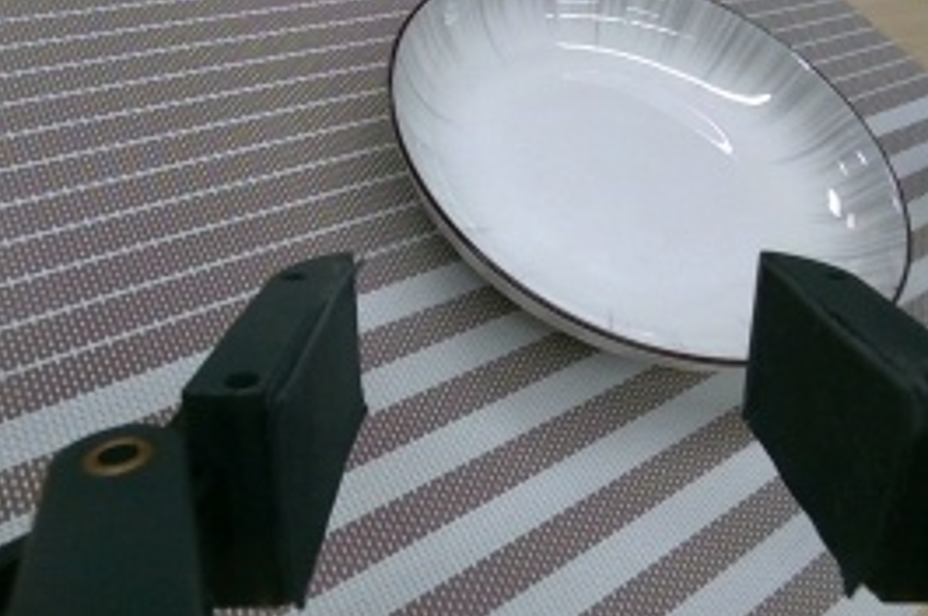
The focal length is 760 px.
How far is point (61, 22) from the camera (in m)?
0.253
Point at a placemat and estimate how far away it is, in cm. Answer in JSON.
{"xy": [96, 148], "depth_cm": 22.7}
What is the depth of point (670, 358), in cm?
19.7
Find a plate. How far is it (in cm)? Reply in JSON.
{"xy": [632, 145], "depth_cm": 28.7}
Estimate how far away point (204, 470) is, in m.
0.070
